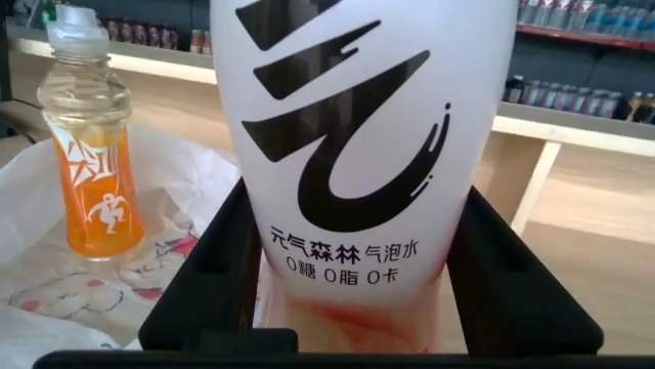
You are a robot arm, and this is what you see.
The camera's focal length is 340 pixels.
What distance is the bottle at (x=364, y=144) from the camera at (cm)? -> approximately 6.7 centimeters
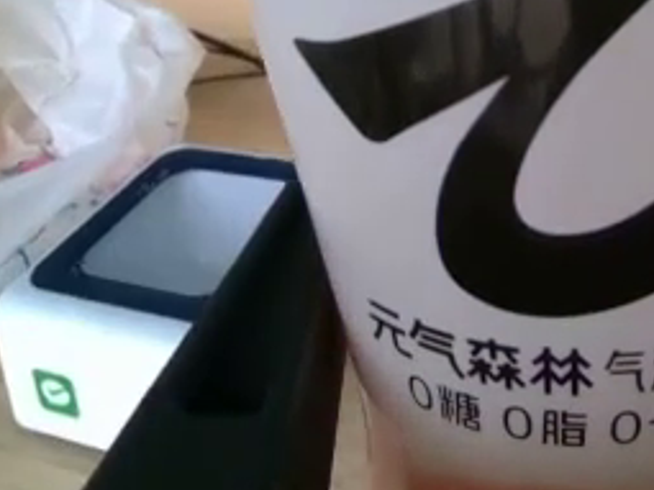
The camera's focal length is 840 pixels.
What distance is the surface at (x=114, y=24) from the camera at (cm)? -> approximately 57.0 centimeters
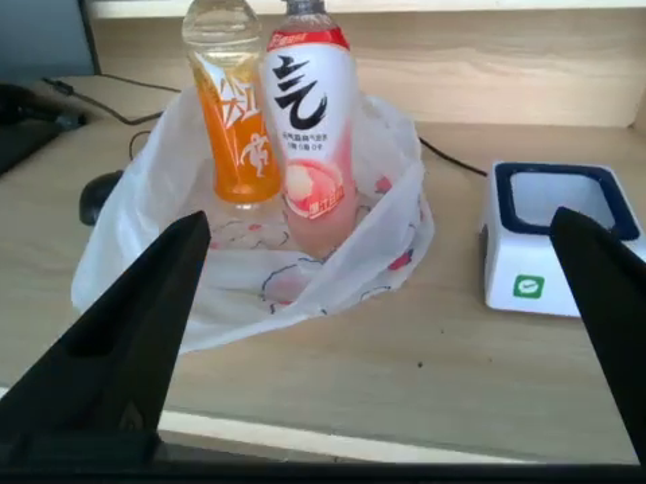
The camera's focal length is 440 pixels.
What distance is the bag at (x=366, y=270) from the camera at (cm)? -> approximately 33.5 centimeters
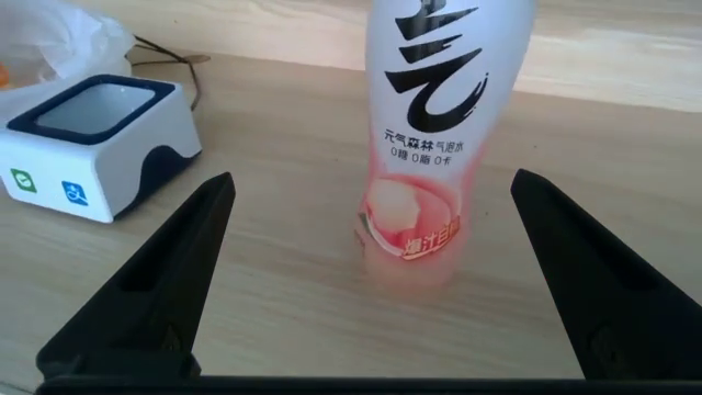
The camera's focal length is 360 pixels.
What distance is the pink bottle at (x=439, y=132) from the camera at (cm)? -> approximately 14.9 centimeters
